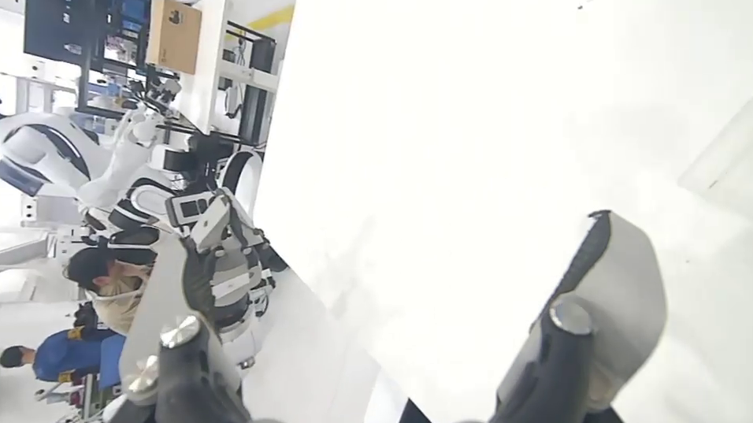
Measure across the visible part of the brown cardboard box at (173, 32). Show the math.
True size ≈ 26.9 cm
Edges: (169, 68), (177, 1)
Apparent size = √((177 − 169)² + (68 − 1)²) = 67 px
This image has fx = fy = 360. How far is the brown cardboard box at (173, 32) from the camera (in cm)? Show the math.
Distance = focal length × true size / apparent size = 360 × 26.9 / 67 = 144.5 cm
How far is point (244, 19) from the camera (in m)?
2.75
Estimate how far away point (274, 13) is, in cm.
229.6
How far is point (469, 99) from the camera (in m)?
0.32
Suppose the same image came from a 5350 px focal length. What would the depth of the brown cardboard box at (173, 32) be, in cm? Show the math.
Distance = focal length × true size / apparent size = 5350 × 26.9 / 67 = 2148.0 cm
